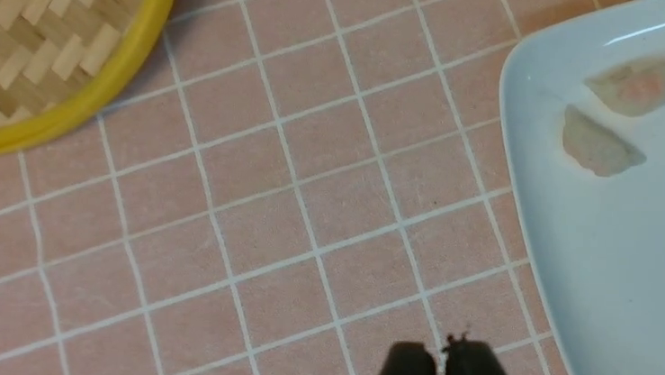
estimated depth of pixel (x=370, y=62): 18.0 inches
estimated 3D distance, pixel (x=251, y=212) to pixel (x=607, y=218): 7.5 inches
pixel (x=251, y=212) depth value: 17.6 inches
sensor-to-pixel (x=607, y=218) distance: 16.1 inches
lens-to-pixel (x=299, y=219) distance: 17.4 inches
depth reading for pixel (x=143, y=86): 18.7 inches
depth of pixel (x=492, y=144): 17.1 inches
